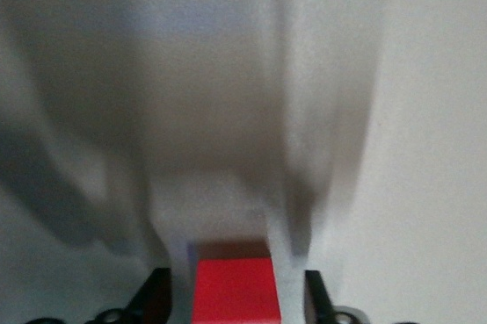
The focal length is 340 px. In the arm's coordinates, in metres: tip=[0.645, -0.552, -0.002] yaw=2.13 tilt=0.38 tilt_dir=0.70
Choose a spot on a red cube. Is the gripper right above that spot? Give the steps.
Red cube: pixel (236, 313)
Spot straight below the gripper: (237, 300)
Error right in the image ≈ 0.001 m
Error up in the image ≈ 0.024 m (as if seen from straight overhead; perspective puts the point's pixel below the landing spot)
Image right, in the arm's axes = (cos(yaw), sin(yaw)) = (cos(2.13), sin(2.13)) = (-0.531, 0.848)
Image up, in the arm's axes = (-sin(yaw), cos(yaw)) = (-0.848, -0.531)
Move = error right × image right + error up × image up = 0.001 × (-0.531, 0.848) + 0.024 × (-0.848, -0.531) = (-0.021, -0.012) m
Goal = tip + move = (0.645, -0.552) + (-0.021, -0.012) = (0.624, -0.564) m
Distance to move = √((-0.021)² + (-0.012)²) = 0.024 m
Lined up (within 0.02 m)? 0.024 ≥ 0.02, so no
